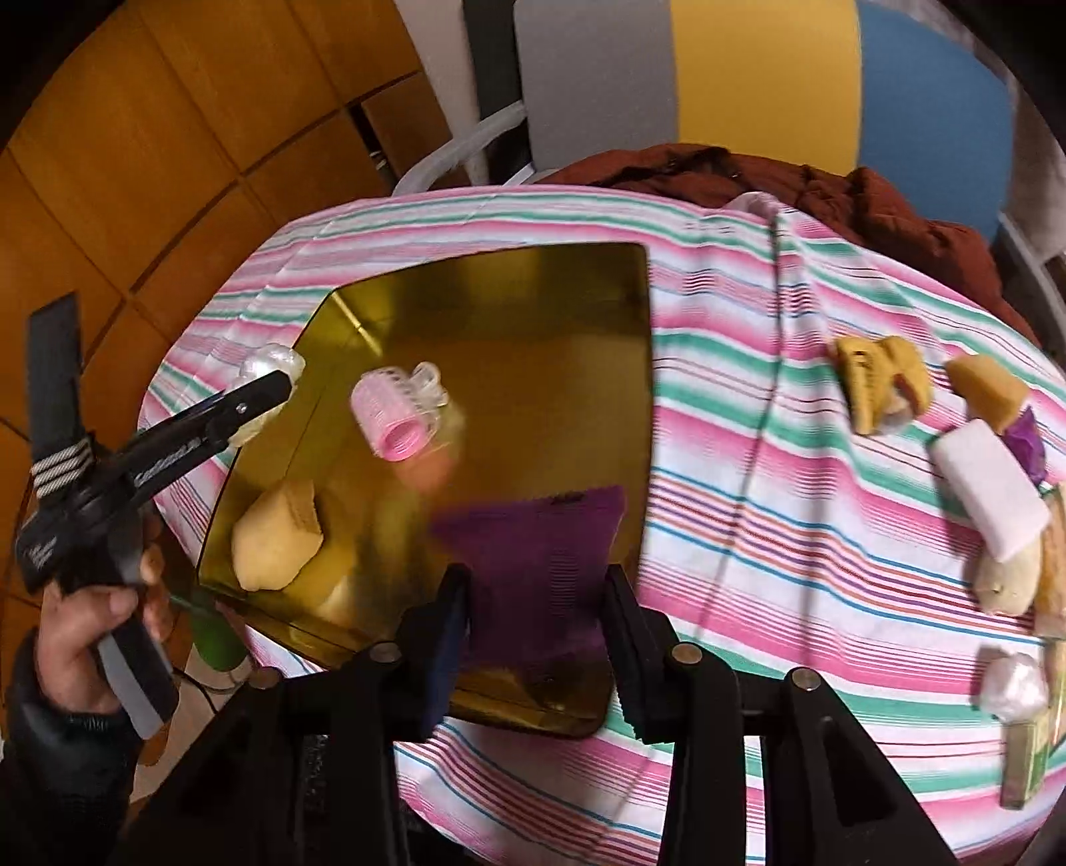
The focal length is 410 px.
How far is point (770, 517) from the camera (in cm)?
18.8
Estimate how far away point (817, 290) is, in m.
0.234
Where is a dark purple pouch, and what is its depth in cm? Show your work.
Position in the image: (538, 557)
Edges: (526, 501), (550, 660)
Apparent size = √((550 − 526)² + (660 − 501)²) = 161 px
Real size ≈ 4.8 cm
Depth = focal length × real size / apparent size = 410 × 4.8 / 161 = 12.2 cm
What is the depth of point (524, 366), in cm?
27.4
